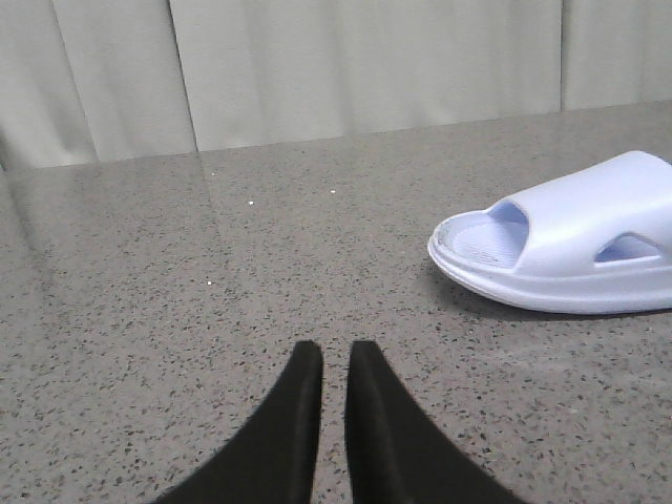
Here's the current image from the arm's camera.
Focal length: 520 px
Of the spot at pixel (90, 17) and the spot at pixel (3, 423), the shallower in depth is the spot at pixel (3, 423).
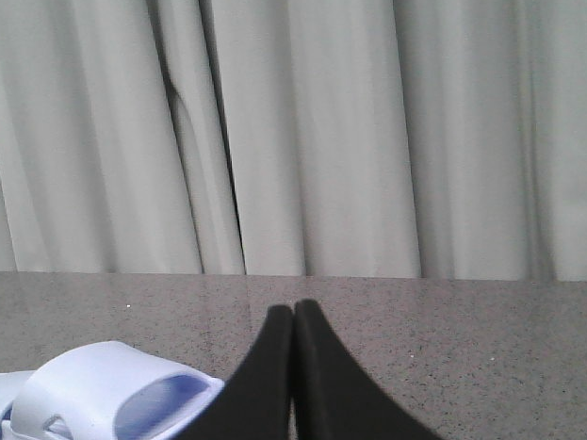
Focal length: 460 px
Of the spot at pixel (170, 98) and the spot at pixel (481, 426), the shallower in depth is the spot at pixel (481, 426).
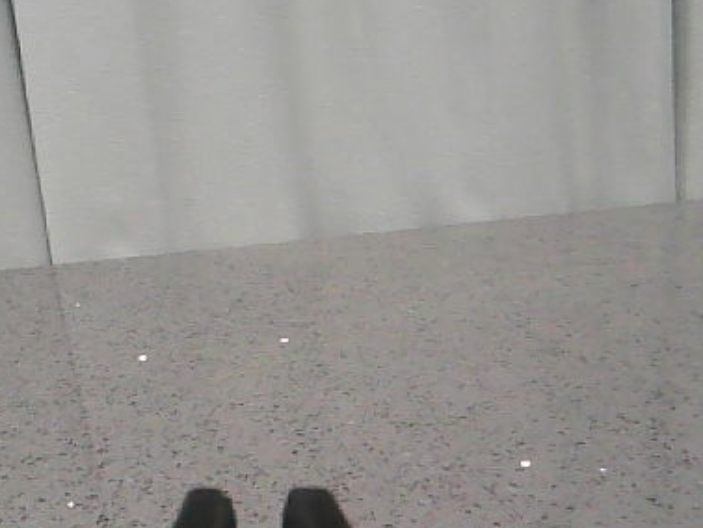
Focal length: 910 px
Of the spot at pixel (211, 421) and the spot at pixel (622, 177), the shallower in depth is the spot at pixel (211, 421).
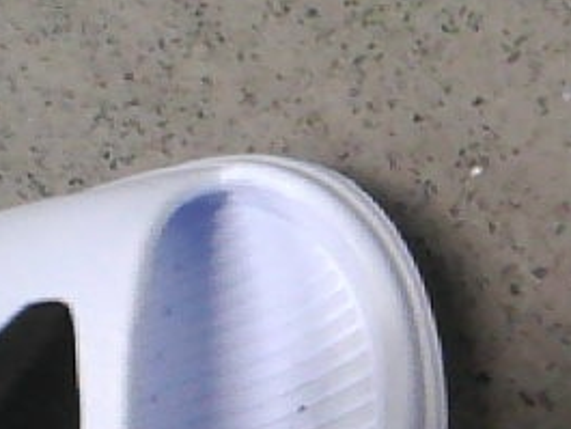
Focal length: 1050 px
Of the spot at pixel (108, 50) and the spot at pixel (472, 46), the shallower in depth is the spot at pixel (472, 46).
